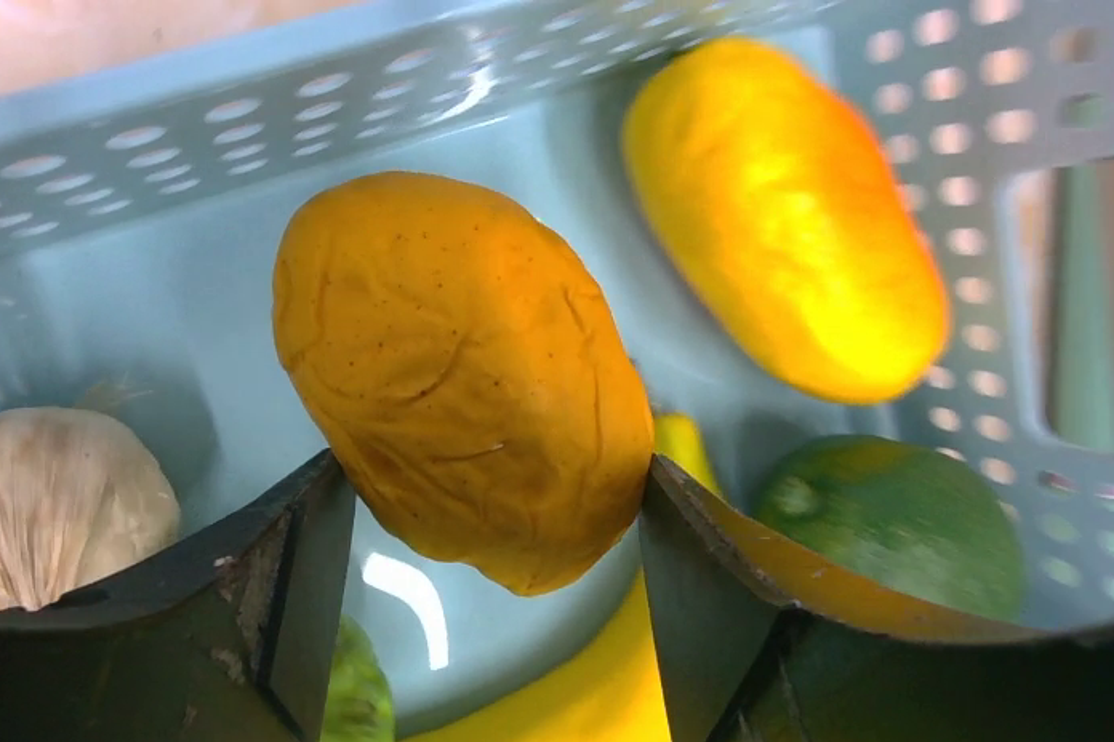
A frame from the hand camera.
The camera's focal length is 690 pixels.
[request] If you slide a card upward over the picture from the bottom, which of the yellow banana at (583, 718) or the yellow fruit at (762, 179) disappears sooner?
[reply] the yellow banana
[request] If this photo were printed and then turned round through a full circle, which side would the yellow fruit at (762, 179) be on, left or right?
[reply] right
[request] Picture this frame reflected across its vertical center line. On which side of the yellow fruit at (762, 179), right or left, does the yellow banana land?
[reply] right
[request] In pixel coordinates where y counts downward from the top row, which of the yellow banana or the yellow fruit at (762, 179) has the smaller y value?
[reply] the yellow fruit
